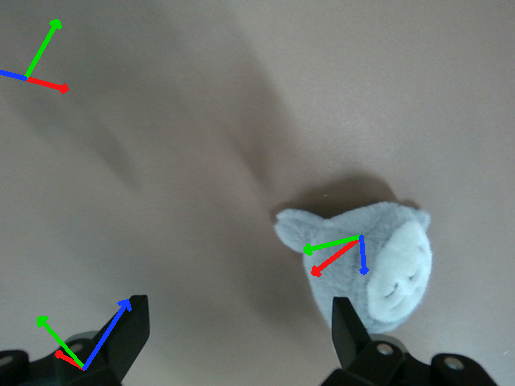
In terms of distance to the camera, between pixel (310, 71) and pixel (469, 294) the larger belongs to pixel (469, 294).
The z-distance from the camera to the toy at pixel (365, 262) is 20.4 centimeters.
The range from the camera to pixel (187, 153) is 20.6 centimeters.
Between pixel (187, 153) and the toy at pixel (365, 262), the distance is 13.7 centimeters.
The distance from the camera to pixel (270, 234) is 23.6 centimeters.
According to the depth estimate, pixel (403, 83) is 18.8 centimeters from the camera.
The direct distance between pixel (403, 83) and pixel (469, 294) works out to 19.4 centimeters.
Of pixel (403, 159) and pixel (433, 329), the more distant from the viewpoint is pixel (433, 329).
